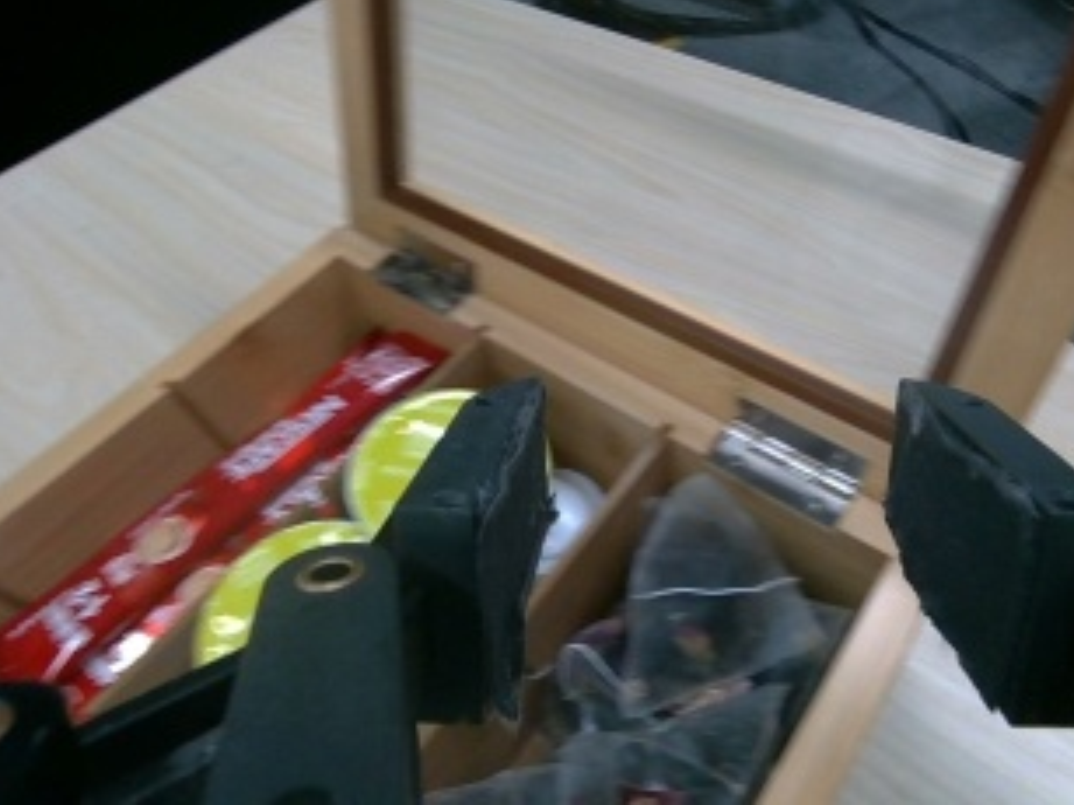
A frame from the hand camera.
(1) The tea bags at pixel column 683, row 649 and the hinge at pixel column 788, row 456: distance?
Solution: 5.7 centimetres
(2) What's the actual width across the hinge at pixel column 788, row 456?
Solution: 1.9 centimetres
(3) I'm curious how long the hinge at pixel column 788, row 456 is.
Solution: 3.9 centimetres
